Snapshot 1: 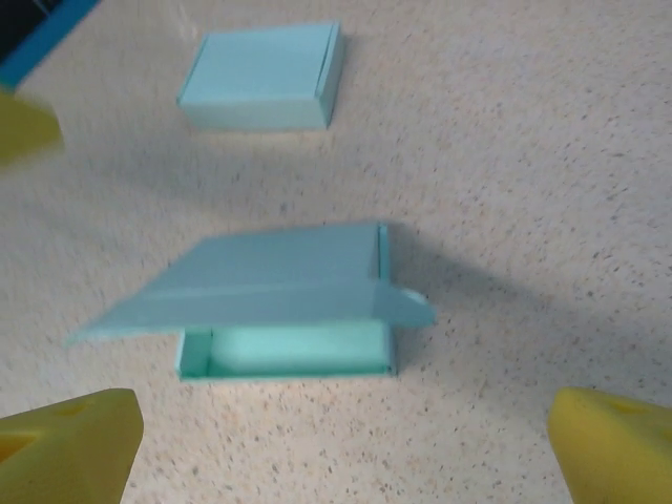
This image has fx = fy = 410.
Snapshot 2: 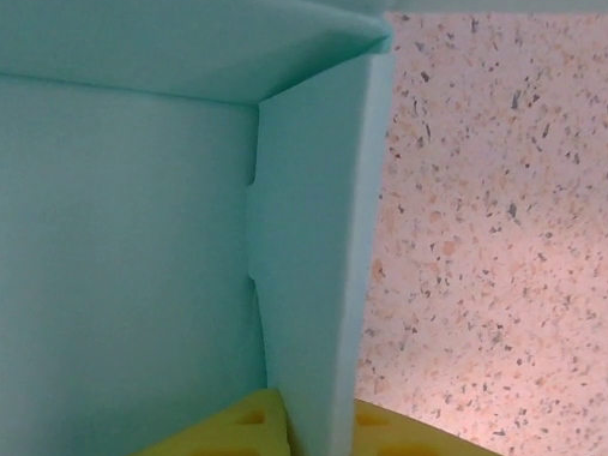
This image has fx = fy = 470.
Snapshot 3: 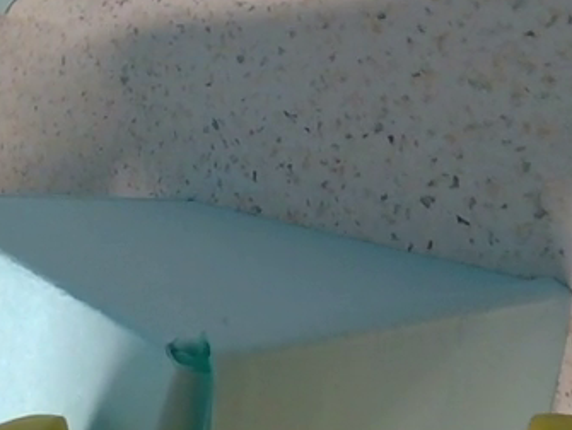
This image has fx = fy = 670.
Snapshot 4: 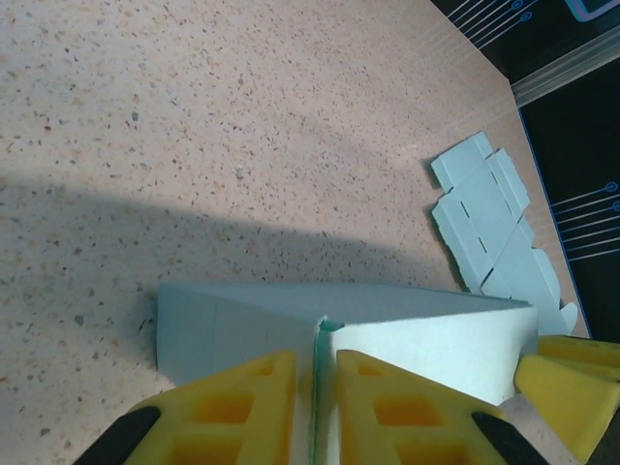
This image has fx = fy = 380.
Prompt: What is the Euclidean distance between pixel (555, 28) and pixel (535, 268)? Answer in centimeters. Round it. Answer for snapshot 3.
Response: 6 cm

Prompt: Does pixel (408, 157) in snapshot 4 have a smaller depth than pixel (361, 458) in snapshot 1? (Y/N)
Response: N

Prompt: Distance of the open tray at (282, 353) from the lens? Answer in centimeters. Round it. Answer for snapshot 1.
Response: 31 cm

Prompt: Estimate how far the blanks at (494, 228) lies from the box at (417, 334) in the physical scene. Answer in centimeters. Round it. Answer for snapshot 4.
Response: 40 cm

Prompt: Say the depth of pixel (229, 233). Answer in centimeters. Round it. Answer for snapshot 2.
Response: 10 cm

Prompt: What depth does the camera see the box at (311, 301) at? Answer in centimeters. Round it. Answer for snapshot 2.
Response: 7 cm

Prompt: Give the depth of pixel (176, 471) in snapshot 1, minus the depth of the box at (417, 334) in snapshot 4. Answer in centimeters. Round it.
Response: 17 cm

